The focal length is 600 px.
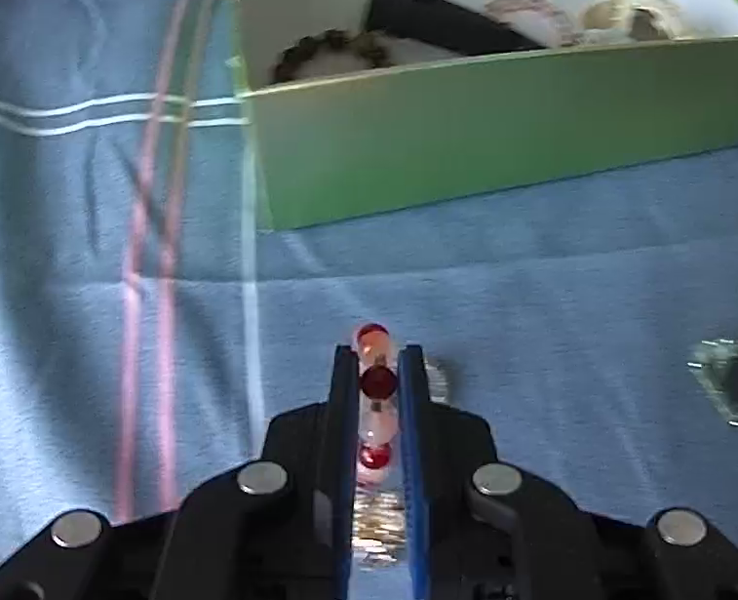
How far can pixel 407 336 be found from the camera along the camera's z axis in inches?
8.22

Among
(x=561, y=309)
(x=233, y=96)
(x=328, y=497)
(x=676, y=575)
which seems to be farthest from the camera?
(x=233, y=96)

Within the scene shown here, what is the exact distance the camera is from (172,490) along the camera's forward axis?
0.589 ft

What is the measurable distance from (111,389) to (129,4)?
0.756ft

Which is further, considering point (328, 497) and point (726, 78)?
point (726, 78)

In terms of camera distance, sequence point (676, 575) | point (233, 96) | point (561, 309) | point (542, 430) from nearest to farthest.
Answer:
point (676, 575) < point (542, 430) < point (561, 309) < point (233, 96)

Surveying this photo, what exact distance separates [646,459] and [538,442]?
4.0 cm

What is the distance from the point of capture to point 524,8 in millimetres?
294

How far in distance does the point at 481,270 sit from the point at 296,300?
0.069 metres

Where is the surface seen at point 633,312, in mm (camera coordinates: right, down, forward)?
(100, 7, 213)

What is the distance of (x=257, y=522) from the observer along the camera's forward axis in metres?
0.076

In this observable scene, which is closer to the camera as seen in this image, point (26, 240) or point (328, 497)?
point (328, 497)

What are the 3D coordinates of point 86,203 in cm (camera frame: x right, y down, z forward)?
(-12.0, -3.8, 23.2)

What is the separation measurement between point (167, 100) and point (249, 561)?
240mm

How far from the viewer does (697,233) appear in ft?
0.757

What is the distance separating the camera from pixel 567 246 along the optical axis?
227 millimetres

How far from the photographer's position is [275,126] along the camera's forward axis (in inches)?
6.89

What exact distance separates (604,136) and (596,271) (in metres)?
0.054

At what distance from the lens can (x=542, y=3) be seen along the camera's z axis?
29.7 centimetres

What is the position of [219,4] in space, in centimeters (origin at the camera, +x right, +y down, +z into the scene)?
(-8.4, -16.1, 29.5)

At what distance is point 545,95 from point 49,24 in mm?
286

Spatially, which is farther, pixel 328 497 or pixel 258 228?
pixel 258 228

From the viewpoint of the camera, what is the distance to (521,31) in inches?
11.13
